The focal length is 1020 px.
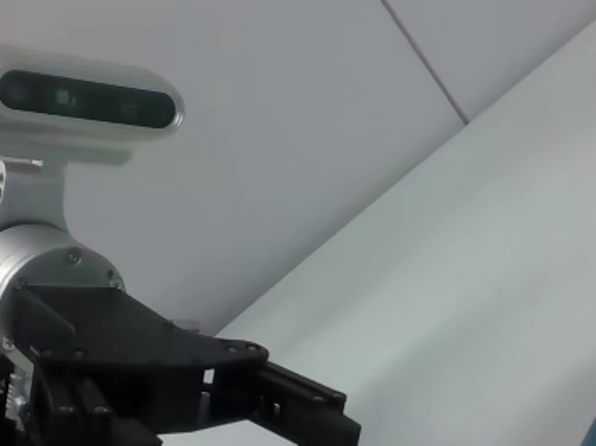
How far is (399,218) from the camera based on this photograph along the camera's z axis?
0.776 metres

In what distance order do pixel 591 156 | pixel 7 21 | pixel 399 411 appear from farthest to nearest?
pixel 7 21, pixel 591 156, pixel 399 411

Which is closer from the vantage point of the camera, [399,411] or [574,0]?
[399,411]

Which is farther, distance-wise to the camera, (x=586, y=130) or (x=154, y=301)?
(x=154, y=301)

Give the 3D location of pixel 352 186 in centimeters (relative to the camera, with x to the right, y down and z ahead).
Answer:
(4.5, -3.0, 85.3)

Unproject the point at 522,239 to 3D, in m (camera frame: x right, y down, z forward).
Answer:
(0.132, 0.009, 0.602)

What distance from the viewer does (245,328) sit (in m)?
0.796

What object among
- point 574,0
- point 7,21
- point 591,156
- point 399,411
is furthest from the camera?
point 574,0

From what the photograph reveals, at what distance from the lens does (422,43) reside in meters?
0.847

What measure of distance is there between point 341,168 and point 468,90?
0.126m

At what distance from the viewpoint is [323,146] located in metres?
0.841

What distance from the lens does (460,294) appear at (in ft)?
1.956

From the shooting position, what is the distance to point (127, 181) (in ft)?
2.646

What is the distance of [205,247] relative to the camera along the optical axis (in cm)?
83.1

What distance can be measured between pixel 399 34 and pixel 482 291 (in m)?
0.325

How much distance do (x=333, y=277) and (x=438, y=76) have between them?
0.685 ft

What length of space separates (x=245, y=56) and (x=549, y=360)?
0.423m

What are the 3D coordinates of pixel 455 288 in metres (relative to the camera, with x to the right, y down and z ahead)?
(0.093, 0.039, 0.606)

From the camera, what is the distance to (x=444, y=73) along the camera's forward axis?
85.6 centimetres

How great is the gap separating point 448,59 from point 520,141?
141 mm

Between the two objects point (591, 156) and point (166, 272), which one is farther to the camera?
point (166, 272)

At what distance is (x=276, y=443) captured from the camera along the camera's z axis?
1.929 feet

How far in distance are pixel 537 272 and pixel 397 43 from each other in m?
0.340
